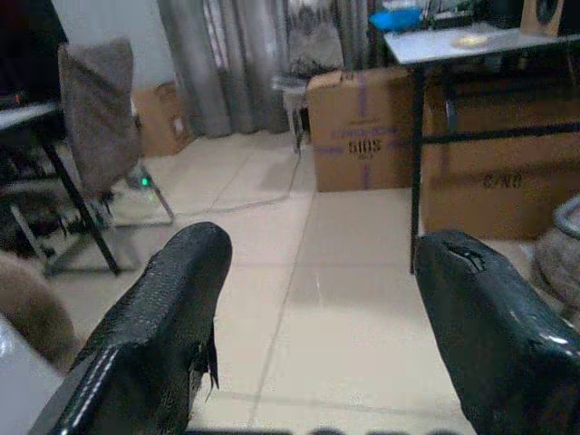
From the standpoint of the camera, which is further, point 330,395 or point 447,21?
point 447,21

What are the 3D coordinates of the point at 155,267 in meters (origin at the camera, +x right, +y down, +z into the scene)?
(-0.028, 0.011, 0.074)

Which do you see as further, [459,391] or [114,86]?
[114,86]

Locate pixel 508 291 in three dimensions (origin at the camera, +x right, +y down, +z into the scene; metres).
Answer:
(0.039, 0.014, 0.067)

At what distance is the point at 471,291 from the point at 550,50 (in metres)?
1.020

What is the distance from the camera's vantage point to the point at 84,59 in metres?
1.099

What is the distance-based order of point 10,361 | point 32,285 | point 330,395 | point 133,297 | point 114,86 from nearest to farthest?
point 133,297 < point 10,361 < point 32,285 < point 330,395 < point 114,86

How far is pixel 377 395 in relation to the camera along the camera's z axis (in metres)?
0.895

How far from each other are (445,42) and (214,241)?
1206 mm

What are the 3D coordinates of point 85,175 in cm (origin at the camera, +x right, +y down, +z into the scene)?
(-70.1, -13.3, 123.2)

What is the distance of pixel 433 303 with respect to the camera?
9.0 cm

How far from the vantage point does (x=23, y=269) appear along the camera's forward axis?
2.173 feet

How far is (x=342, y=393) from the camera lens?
0.913 metres

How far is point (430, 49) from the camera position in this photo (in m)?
1.000

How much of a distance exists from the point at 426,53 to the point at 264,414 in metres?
0.993

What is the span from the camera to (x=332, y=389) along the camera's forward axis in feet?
3.038

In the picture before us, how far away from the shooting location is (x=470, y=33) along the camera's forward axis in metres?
1.158

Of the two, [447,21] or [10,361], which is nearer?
[10,361]

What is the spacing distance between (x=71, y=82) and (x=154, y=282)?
1287 mm

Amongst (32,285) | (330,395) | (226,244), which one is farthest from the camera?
(330,395)

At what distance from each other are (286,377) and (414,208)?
0.611 m

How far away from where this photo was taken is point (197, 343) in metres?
0.075

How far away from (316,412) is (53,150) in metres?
1.101
